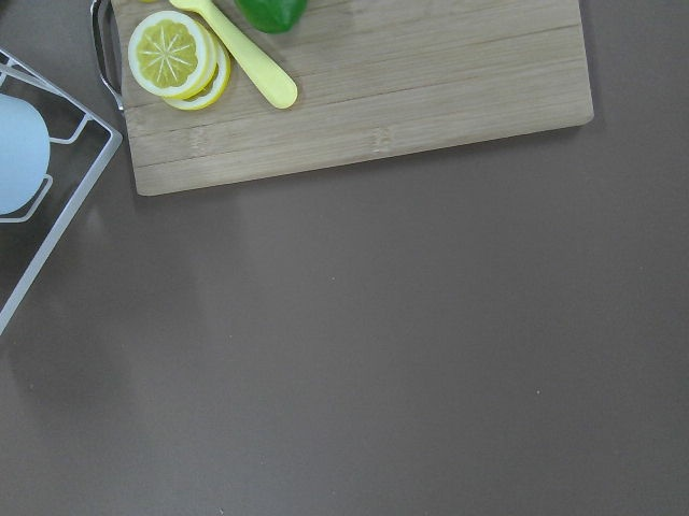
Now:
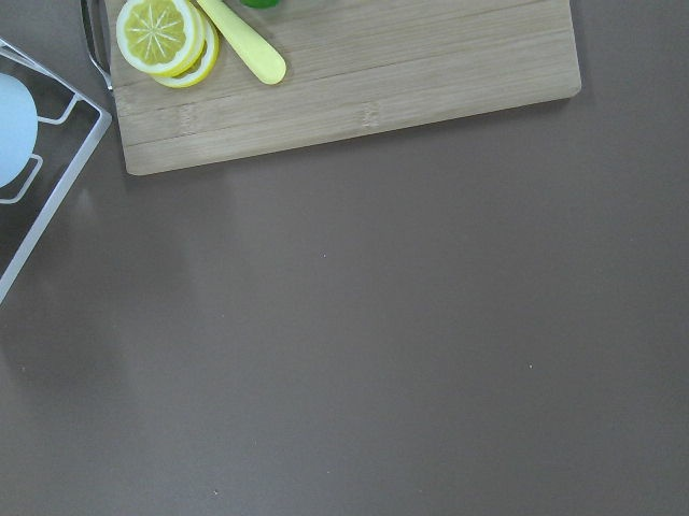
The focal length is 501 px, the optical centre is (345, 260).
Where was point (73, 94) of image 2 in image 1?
[84, 113]
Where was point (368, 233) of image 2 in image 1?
[377, 257]
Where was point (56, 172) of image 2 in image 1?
[66, 191]
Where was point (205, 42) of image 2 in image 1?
[216, 66]
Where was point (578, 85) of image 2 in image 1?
[590, 114]
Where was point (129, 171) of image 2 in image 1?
[140, 192]
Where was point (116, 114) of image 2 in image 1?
[127, 135]
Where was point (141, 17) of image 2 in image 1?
[153, 40]
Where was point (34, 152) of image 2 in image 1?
[45, 172]
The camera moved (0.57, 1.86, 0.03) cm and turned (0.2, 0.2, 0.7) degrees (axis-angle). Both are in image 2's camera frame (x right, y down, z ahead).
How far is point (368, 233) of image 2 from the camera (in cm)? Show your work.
In image 1: (377, 257)
Lens distortion: small
With the camera's turn undone = (377, 257) rotated by (-0.2, -0.2, -0.7) degrees = (375, 258)
Parallax in y = 258 − 233 = 25 px
Pixels from centre = 258 − 260 = -2 px
Depth = (focal length × move down − pixels from centre × move ahead) / parallax = (501 × 1.86 − (-2) × 0.03) / 25 = (931.86 − (-0.06)) / 25 = 931.92 / 25 = 37.3 cm
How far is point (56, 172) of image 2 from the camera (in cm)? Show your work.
In image 1: (66, 191)
Lens distortion: small
With the camera's turn undone = (66, 191) rotated by (-0.2, -0.2, -0.7) degrees = (63, 196)
Parallax in y = 196 − 172 = 24 px
Pixels from centre = 196 − 260 = -64 px
Depth = (focal length × move down − pixels from centre × move ahead) / parallax = (501 × 1.86 − (-64) × 0.03) / 24 = (931.86 − (-1.92)) / 24 = 933.78 / 24 = 38.9 cm
